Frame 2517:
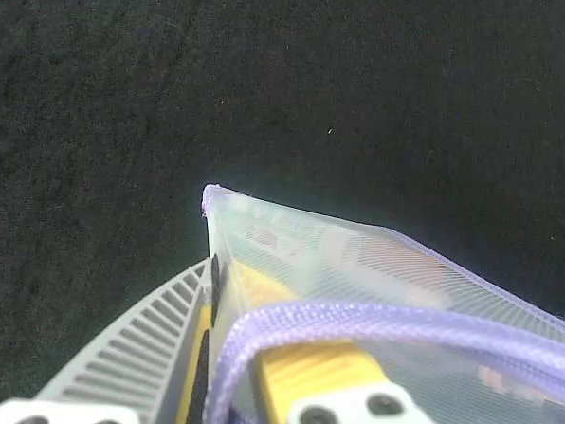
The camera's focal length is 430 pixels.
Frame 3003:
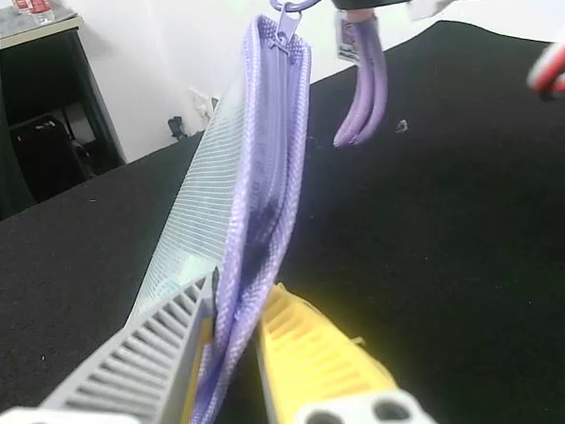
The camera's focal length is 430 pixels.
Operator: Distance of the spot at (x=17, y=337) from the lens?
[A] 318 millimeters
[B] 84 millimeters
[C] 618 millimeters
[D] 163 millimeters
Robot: [A]
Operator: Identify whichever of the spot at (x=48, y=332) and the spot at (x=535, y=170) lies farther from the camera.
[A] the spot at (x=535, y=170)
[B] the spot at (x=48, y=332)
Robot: [A]
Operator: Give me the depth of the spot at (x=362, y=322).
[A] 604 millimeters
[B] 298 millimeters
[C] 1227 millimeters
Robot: [B]
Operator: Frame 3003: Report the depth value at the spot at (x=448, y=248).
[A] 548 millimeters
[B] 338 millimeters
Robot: [B]
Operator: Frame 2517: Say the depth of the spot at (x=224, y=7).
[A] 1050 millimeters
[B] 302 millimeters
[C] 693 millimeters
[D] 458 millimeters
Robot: [B]
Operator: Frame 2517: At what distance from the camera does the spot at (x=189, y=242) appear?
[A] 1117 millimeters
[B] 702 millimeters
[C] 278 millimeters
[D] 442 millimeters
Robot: [C]
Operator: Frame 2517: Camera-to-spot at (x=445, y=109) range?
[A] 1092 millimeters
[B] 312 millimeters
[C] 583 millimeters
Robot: [B]
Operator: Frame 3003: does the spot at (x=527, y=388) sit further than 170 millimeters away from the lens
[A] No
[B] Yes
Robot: [B]
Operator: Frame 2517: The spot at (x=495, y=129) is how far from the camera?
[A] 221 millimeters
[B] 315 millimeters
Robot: [B]
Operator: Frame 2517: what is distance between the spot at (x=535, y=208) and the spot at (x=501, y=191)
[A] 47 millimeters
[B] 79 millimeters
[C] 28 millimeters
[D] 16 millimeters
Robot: [C]
